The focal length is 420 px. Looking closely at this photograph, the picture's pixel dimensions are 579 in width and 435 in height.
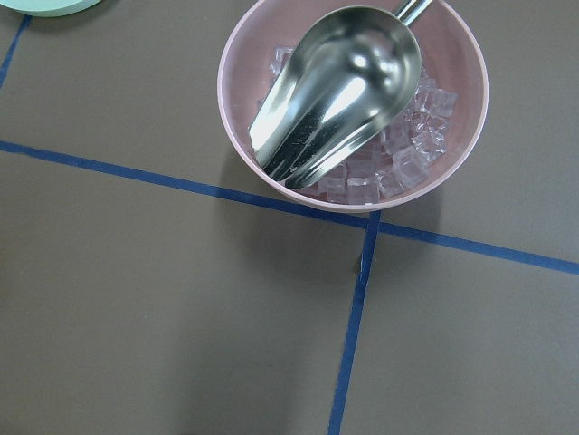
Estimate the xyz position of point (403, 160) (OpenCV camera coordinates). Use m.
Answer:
(0.093, -0.045, 0.342)

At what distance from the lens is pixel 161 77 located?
16.60 inches

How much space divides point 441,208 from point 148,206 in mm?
270

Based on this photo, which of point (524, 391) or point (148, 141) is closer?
point (524, 391)

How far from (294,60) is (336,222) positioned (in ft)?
0.472

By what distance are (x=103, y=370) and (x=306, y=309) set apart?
181 mm

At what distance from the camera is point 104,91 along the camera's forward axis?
0.420m

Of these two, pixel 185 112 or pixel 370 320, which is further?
pixel 185 112

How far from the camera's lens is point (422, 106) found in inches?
13.82

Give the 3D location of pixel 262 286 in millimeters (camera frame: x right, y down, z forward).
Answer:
(-25, 63, 371)

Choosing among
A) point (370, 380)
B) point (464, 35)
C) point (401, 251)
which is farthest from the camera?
point (401, 251)

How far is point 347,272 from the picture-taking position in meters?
0.371

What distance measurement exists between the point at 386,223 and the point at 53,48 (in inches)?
15.09

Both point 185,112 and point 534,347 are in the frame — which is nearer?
point 534,347

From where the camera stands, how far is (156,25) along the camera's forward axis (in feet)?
1.430

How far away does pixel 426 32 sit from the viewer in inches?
13.65

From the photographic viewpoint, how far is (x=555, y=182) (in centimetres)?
38.4

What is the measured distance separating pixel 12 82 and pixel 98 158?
12.9 centimetres

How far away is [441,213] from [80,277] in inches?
13.09

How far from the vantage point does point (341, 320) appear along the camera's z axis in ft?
1.186

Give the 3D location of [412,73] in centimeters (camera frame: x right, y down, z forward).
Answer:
(9.4, -10.9, 32.0)

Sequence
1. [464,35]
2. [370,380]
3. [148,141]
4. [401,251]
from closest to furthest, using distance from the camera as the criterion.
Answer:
1. [464,35]
2. [370,380]
3. [401,251]
4. [148,141]

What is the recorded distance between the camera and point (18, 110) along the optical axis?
0.419 meters
